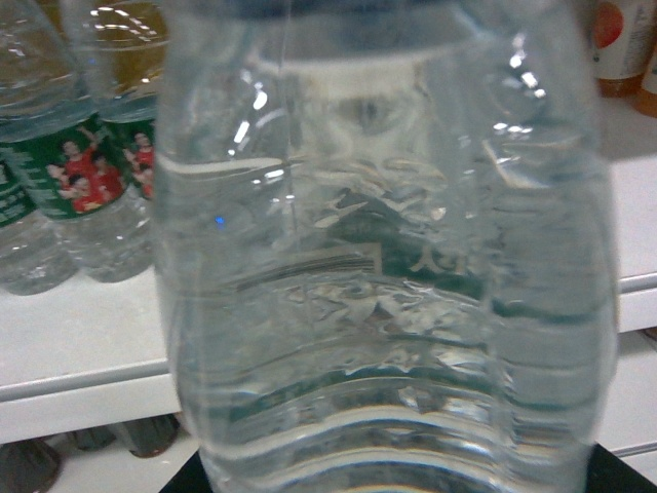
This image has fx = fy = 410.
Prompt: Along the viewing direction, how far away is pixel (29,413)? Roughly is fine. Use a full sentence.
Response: The depth of pixel (29,413) is 26 cm.

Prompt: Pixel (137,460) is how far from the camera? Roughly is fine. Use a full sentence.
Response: From where the picture was taken, pixel (137,460) is about 51 cm away.

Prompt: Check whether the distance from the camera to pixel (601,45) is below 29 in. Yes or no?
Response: yes

